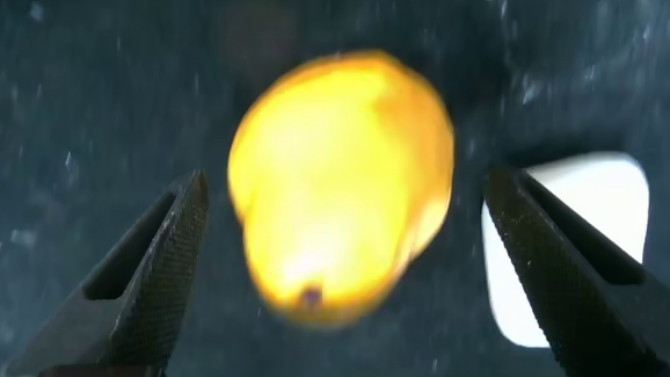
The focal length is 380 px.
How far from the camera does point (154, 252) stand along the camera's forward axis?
0.272 feet

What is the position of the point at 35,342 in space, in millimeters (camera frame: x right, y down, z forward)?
(-53, 28, 63)

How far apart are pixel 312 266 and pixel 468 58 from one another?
10.5 cm

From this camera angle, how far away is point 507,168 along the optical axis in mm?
112

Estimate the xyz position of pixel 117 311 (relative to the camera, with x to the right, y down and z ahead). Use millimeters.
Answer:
(-42, 23, 69)

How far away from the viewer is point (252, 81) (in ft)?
0.441

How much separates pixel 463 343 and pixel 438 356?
0.015m

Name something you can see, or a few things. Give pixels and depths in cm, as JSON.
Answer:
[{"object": "yellow fruit", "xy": [340, 191], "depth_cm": 8.2}, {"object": "soap", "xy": [601, 203], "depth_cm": 15.6}]

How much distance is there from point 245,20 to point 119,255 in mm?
87

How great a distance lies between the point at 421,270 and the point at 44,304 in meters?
0.175

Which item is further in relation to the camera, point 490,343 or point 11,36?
point 490,343

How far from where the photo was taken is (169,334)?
0.089 m

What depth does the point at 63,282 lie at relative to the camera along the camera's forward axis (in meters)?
0.159

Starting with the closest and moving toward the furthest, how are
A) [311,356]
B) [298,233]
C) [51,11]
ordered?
[298,233] → [51,11] → [311,356]

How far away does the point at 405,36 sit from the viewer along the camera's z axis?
0.134m

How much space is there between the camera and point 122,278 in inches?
3.11

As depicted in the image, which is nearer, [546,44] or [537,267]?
[537,267]

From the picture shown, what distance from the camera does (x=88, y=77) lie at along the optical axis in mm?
127
